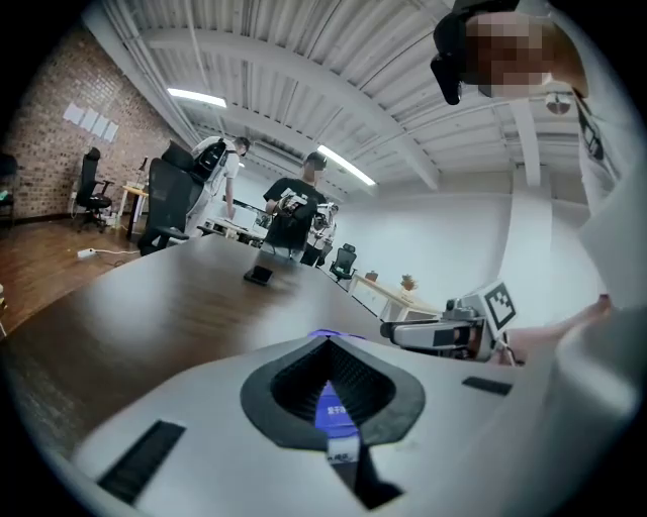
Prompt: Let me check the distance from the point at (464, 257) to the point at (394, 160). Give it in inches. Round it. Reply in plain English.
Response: Between the point at (464, 257) and the point at (394, 160), the distance is 82in.

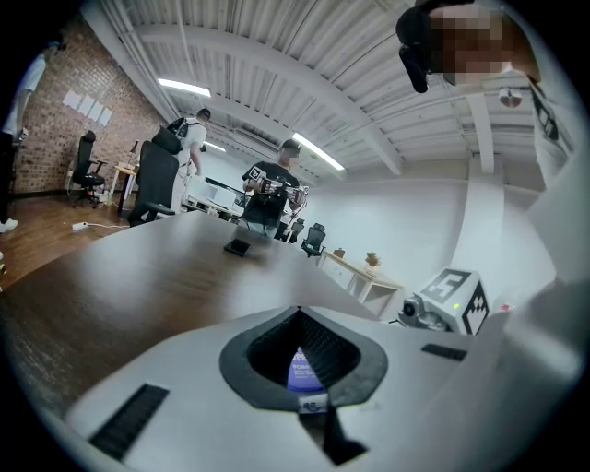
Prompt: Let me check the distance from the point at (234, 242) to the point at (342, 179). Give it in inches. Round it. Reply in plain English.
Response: Between the point at (234, 242) and the point at (342, 179), the distance is 149in.

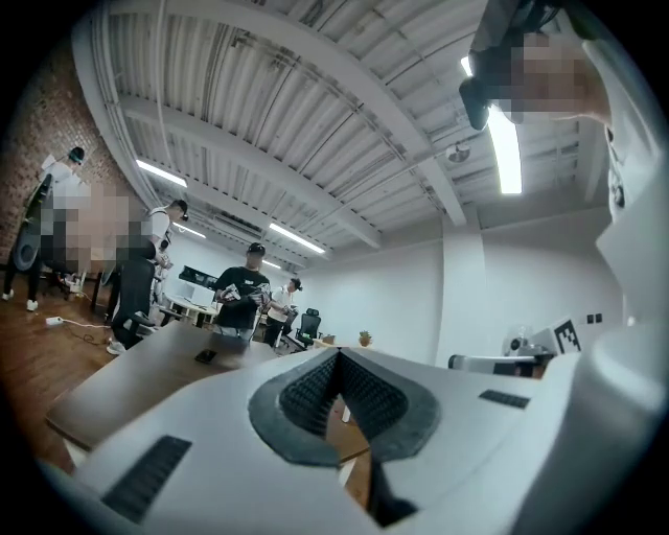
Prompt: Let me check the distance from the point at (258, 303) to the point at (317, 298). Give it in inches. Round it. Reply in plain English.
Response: Between the point at (258, 303) and the point at (317, 298), the distance is 125in.

